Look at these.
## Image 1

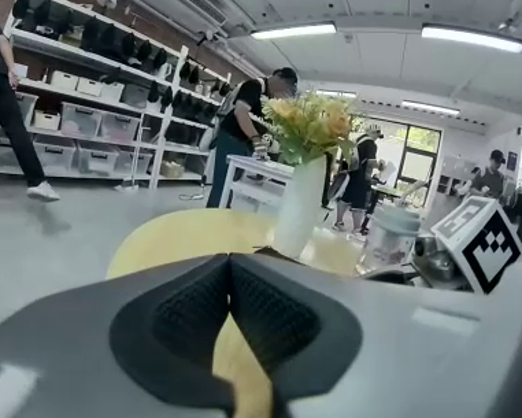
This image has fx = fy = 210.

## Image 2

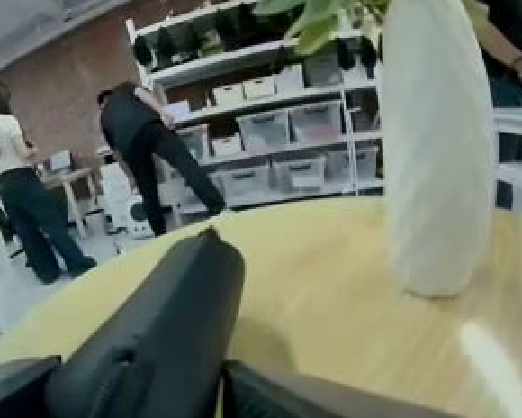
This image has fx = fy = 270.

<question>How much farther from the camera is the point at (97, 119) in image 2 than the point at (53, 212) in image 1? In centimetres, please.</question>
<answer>155 cm</answer>
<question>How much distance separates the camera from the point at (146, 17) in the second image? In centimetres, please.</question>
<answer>around 258 cm</answer>
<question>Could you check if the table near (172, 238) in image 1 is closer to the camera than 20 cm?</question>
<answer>no</answer>
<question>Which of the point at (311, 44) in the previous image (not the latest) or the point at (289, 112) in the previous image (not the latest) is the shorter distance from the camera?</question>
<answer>the point at (289, 112) in the previous image (not the latest)</answer>
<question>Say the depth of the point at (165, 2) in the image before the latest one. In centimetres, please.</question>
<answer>around 172 cm</answer>
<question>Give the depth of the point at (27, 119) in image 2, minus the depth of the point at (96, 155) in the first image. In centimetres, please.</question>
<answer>96 cm</answer>
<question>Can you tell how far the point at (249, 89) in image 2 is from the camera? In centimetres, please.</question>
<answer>around 233 cm</answer>
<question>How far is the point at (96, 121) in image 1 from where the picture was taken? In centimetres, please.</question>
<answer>around 159 cm</answer>
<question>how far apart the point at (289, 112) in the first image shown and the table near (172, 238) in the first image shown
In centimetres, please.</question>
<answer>around 31 cm</answer>
